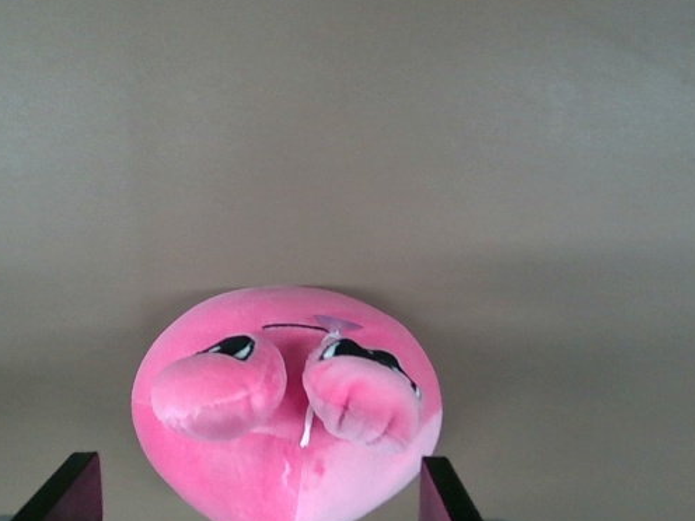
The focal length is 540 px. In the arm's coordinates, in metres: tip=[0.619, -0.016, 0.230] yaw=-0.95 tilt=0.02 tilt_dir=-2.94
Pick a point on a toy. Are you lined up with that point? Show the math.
Toy: at (287, 402)
Going straight down, the gripper lands at: (275, 400)
Offset right in the image ≈ 0.005 m
Offset up in the image ≈ -0.011 m
Image right, in the arm's axes = (cos(yaw), sin(yaw)) = (cos(-0.95), sin(-0.95)) = (0.582, -0.813)
Image up, in the arm's axes = (-sin(yaw), cos(yaw)) = (0.813, 0.582)
Move = offset right × image right + offset up × image up = 0.005 × (0.582, -0.813) + (-0.011) × (0.813, 0.582) = (-0.006, -0.010) m
New position = tip + move = (0.619, -0.016) + (-0.006, -0.010) = (0.613, -0.026) m
Length of the move = √((-0.006)² + (-0.010)²) = 0.012 m
Lined up (within 0.02 m)? 0.012 < 0.02, so yes
